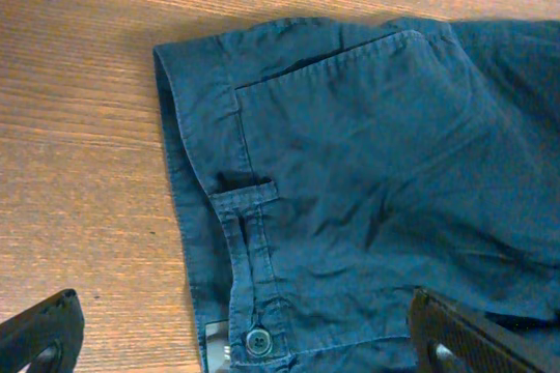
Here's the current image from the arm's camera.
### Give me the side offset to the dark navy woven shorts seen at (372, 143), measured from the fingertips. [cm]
For the dark navy woven shorts seen at (372, 143): 9.2 cm to the right.

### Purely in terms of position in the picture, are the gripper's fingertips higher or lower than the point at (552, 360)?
In the picture, the gripper's fingertips appear higher than the point at (552, 360).

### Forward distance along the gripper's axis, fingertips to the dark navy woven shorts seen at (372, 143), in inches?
About 6.5 in, forward only.

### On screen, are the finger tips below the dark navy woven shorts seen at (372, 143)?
Yes.

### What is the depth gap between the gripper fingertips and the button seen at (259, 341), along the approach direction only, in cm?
Estimated 8.3 cm.

